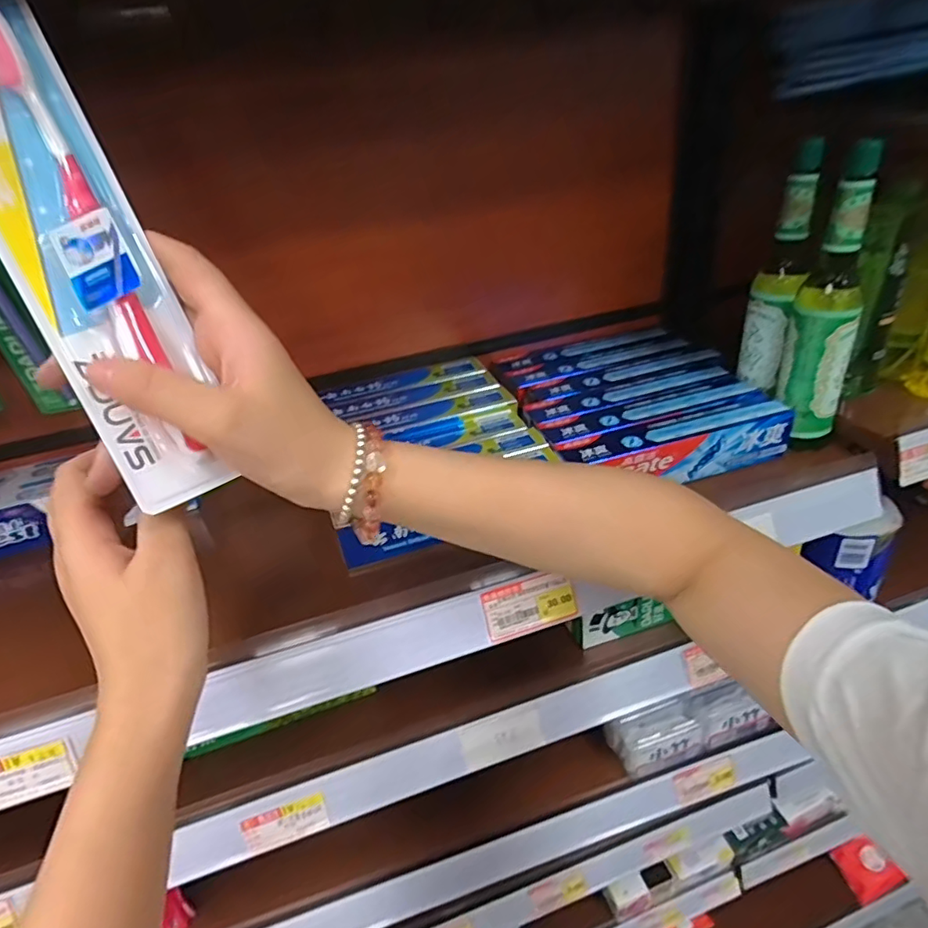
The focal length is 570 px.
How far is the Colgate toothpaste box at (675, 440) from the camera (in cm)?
49.3
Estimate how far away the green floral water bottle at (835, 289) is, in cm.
46.5
